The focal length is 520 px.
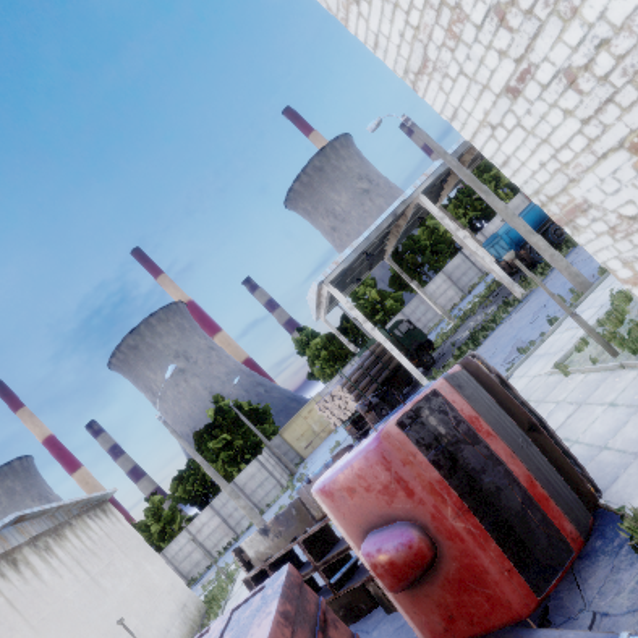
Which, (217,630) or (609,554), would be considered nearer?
(217,630)

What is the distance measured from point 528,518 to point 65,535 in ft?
69.9

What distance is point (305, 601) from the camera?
495cm

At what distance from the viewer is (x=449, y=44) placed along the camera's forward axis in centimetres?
843

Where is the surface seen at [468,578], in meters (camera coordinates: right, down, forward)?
(1.85, 3.24, 6.33)

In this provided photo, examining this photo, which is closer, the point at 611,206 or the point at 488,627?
the point at 488,627

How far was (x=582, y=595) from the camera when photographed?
255 inches

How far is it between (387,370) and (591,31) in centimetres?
2482

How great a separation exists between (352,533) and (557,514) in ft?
9.17

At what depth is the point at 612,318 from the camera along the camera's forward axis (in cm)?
1300

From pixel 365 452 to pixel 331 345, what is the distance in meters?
50.9

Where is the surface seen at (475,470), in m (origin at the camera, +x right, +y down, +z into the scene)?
(2.20, 2.15, 7.26)

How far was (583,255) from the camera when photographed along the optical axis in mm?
23307

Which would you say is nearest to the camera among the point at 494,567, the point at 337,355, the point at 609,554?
the point at 494,567

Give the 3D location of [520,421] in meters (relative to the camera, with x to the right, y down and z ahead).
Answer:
(3.11, 1.61, 7.99)

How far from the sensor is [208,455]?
48.7m

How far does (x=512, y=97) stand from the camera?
824 centimetres

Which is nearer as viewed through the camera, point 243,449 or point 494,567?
point 494,567

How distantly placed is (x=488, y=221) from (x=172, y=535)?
1871 inches

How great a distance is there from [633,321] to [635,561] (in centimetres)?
676

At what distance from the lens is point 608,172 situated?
7.87m

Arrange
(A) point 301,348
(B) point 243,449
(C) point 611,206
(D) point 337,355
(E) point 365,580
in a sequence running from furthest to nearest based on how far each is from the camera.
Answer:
(A) point 301,348 > (D) point 337,355 > (B) point 243,449 > (E) point 365,580 > (C) point 611,206

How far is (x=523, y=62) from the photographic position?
24.7ft
